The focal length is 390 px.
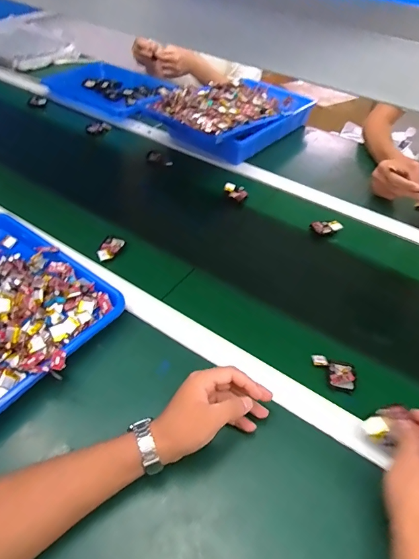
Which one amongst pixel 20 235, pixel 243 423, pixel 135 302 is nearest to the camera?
pixel 243 423

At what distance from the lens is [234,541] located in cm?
39.6

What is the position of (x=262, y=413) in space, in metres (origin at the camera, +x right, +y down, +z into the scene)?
(0.062, 0.156, 0.458)

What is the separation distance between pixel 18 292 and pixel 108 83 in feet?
2.531

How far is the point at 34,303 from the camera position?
549mm

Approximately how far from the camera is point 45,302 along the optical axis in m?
0.558

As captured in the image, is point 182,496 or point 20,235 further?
point 20,235

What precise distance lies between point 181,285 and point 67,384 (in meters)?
0.224

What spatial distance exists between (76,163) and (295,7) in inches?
31.19

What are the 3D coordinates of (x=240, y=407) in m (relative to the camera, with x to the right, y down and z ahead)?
(0.034, 0.137, 0.417)

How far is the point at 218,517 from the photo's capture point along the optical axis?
0.410 meters

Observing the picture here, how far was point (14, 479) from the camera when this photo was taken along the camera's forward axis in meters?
0.370

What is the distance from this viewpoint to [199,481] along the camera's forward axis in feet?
1.416

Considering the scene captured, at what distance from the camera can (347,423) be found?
1.474 feet

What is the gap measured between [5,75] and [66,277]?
0.900 metres

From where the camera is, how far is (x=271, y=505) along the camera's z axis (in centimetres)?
42.1

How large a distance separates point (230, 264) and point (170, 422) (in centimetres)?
47.9

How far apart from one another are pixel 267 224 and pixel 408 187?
272 mm

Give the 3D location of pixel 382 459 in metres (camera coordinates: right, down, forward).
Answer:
(0.189, 0.195, 0.422)

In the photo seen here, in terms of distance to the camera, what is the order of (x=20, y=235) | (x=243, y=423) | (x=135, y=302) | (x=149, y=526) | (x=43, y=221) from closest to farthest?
(x=149, y=526) < (x=243, y=423) < (x=135, y=302) < (x=20, y=235) < (x=43, y=221)

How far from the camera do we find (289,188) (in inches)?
31.46

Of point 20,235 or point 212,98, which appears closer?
point 20,235

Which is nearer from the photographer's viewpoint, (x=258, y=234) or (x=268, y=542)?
(x=268, y=542)
